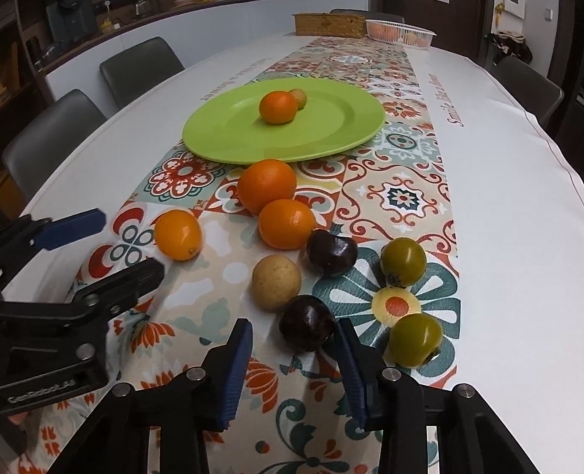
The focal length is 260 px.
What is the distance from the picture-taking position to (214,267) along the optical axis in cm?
16.1

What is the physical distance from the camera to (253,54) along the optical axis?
56.8 centimetres

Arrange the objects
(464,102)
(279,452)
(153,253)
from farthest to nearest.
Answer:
(464,102)
(153,253)
(279,452)

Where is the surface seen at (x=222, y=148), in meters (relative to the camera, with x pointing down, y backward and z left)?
(-0.082, -0.224, 0.063)

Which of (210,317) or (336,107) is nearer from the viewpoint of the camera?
(210,317)

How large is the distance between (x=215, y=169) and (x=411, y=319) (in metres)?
0.203

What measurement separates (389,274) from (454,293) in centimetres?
4.9

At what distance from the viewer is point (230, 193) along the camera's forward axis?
0.670 feet

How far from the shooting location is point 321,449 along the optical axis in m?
0.091

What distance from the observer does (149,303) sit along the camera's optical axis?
0.148 m

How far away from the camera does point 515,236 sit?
157 mm

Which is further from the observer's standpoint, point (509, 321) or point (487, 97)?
point (487, 97)

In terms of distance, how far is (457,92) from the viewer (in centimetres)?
35.6

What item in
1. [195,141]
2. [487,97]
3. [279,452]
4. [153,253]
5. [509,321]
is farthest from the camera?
[487,97]

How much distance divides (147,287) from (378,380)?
0.370 feet

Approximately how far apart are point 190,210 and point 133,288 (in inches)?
4.09

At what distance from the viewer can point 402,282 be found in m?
0.132

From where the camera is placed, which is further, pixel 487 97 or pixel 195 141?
pixel 487 97

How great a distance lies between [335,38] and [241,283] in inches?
36.94

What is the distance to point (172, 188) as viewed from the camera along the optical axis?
21.8 centimetres

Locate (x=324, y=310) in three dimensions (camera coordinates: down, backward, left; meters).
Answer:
(0.035, -0.120, -0.016)

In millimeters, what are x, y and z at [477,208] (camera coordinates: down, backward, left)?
(-27, -177, -155)

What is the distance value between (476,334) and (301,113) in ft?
0.882
